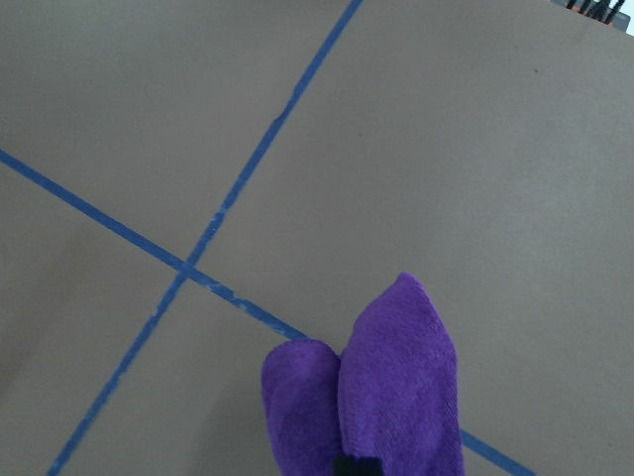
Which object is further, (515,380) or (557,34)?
(557,34)

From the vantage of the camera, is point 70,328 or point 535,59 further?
point 535,59

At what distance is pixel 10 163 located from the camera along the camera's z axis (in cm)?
44.0

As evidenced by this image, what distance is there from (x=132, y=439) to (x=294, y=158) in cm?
27.5

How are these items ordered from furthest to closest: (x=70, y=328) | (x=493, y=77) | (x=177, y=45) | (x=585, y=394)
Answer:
(x=177, y=45)
(x=493, y=77)
(x=70, y=328)
(x=585, y=394)

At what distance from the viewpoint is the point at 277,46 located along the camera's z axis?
1.495 feet

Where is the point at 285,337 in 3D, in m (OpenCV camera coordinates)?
(-0.027, 0.085, 0.383)

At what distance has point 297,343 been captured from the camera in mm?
239

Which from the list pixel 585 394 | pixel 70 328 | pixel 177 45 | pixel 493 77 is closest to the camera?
pixel 585 394

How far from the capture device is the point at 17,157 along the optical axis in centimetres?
44.1

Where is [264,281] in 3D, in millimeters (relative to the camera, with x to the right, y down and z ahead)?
(-47, 39, 396)

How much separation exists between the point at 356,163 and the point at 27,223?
309mm

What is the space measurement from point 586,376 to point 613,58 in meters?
0.295

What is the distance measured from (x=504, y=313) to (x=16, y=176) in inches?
18.19

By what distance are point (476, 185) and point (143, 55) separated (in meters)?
0.351

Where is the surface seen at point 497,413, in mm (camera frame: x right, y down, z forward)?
(140, 138, 358)

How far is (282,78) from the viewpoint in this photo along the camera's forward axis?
0.446 metres

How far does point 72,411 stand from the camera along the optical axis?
1.239ft

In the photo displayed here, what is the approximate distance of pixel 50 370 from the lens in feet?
1.270

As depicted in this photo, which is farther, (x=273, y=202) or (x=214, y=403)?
(x=273, y=202)

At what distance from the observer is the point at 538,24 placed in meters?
0.444

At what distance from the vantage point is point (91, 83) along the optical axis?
0.457 meters

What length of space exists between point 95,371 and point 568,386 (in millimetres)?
385
